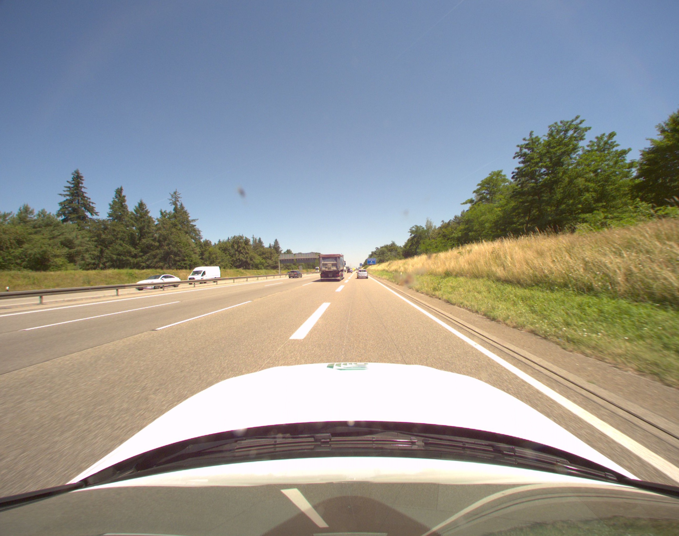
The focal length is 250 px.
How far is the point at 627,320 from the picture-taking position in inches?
185

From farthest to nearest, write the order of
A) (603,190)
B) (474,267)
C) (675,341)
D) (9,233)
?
1. (9,233)
2. (603,190)
3. (474,267)
4. (675,341)

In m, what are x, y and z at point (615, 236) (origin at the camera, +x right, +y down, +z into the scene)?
(7.77, -0.83, 7.26)

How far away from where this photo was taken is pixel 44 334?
20.9 feet

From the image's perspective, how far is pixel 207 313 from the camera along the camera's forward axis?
907 cm

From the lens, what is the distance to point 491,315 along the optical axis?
7061 mm

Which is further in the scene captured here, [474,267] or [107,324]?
[474,267]

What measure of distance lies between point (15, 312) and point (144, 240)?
6696 cm

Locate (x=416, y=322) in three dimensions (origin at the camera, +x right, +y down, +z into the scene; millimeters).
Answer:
(2017, 1539, 7074)

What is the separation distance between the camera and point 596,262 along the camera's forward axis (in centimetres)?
682

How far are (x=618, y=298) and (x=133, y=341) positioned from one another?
420 inches

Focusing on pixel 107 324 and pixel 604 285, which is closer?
pixel 604 285

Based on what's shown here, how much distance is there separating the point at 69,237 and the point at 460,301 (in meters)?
71.5

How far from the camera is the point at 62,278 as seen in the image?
3377 centimetres

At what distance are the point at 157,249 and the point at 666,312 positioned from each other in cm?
8468

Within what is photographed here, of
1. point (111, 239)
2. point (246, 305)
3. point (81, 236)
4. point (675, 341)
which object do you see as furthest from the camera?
point (111, 239)

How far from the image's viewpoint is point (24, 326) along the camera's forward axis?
24.2ft

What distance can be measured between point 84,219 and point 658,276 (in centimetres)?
11508

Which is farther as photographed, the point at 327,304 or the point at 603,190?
the point at 603,190

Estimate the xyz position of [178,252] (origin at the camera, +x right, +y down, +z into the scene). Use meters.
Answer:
(-47.42, -3.91, 72.85)

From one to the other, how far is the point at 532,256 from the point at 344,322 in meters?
7.64

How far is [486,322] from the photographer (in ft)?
22.4

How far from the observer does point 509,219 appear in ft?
107
